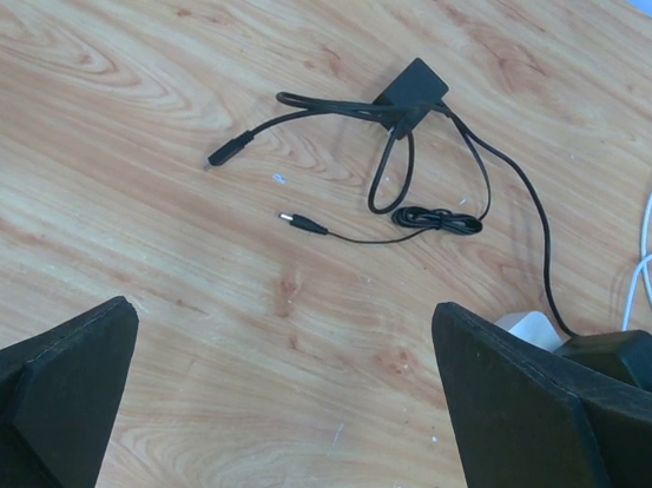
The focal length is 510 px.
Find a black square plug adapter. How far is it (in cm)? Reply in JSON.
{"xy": [416, 90], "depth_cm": 36.8}
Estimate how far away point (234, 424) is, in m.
0.30
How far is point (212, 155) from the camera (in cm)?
32.2
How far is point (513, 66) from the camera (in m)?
0.44
